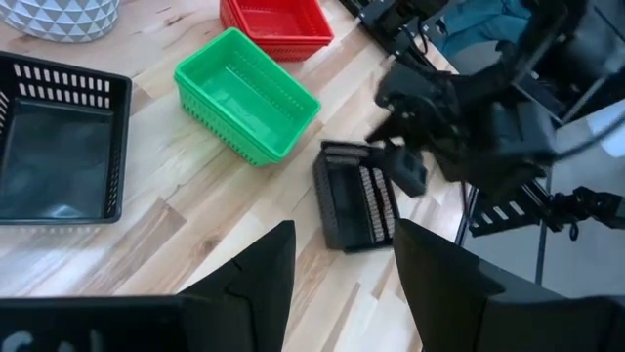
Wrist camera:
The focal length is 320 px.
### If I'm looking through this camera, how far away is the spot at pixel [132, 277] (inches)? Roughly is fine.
The camera is 12 inches from the spot at pixel [132, 277].

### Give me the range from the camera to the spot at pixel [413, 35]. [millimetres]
Its depth is about 736 millimetres.

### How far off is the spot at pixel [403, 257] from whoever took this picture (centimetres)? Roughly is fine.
It's roughly 10 centimetres from the lens.

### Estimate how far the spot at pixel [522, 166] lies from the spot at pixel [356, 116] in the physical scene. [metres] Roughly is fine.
About 0.33 metres apart.

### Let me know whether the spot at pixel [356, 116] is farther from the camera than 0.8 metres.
no

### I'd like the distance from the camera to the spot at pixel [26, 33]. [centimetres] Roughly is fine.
The camera is 34 centimetres from the spot at pixel [26, 33].

